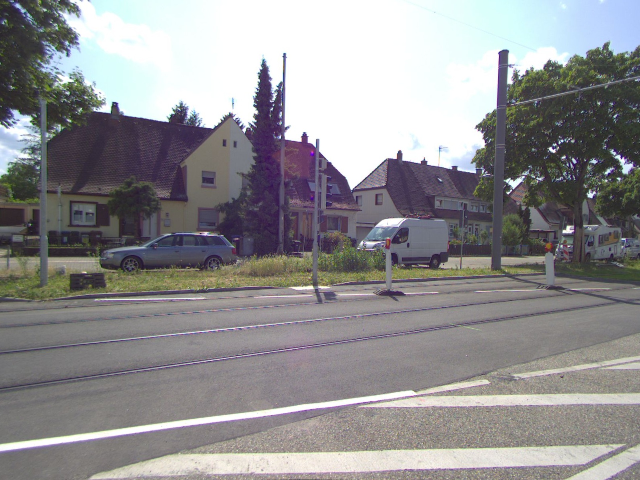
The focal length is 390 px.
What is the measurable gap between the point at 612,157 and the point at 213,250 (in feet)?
88.2

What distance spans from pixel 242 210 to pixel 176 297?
16282 millimetres

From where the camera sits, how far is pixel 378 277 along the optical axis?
1356 cm

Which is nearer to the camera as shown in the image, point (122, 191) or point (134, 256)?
point (134, 256)

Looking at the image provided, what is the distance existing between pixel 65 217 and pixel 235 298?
20418 millimetres

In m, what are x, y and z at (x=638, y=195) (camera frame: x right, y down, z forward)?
(30.99, -4.22, 39.12)

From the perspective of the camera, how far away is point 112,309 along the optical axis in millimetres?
7354

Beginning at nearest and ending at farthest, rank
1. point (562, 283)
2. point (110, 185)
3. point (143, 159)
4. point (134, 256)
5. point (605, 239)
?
point (134, 256) → point (562, 283) → point (110, 185) → point (143, 159) → point (605, 239)

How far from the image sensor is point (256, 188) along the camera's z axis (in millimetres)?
24765

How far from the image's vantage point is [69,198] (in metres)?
24.0

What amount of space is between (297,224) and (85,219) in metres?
15.0

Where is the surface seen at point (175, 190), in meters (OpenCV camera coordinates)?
(-9.99, -3.26, 26.94)

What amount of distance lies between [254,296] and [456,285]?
669 cm

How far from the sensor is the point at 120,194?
22522 mm

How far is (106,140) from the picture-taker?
1064 inches

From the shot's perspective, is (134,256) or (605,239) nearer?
(134,256)

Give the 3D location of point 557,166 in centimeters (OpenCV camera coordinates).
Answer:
(1651, -490, 2779)

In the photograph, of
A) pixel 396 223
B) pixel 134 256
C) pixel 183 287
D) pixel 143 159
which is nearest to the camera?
pixel 183 287

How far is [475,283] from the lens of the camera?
43.3 feet

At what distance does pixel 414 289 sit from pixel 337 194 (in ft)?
78.3

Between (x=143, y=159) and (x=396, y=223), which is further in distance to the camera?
(x=143, y=159)

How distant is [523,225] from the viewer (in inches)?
1763

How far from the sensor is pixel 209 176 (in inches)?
1289
